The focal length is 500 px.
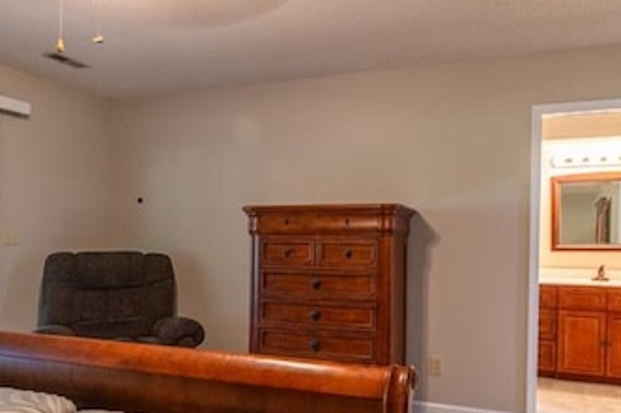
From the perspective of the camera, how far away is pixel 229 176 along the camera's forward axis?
4.07 metres

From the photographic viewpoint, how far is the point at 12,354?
1.75 m

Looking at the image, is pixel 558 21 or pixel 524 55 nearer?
pixel 558 21

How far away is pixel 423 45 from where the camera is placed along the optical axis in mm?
3121

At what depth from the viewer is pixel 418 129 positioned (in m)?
3.47

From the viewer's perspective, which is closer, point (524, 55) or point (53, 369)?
point (53, 369)

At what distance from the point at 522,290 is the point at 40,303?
3.26 metres

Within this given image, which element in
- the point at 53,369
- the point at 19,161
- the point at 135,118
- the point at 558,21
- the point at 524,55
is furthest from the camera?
the point at 135,118

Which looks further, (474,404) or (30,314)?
(30,314)

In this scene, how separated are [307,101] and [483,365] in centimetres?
225

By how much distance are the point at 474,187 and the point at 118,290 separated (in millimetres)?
2658

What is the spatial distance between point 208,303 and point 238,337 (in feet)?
1.22

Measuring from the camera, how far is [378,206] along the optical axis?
120 inches

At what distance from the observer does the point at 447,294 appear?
10.9 ft

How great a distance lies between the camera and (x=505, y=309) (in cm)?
315

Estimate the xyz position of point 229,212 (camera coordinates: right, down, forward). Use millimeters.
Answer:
(-627, 56, 4053)

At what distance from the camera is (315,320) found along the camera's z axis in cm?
314

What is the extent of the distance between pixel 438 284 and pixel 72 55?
9.45 ft

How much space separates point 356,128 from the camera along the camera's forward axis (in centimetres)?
366

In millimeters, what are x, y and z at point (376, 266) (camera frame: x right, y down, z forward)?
(414, 370, 3025)

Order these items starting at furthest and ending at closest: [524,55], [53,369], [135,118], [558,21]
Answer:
[135,118] > [524,55] > [558,21] > [53,369]

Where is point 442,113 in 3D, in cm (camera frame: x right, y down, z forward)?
(91, -63, 341)

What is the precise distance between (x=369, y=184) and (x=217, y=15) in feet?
4.83
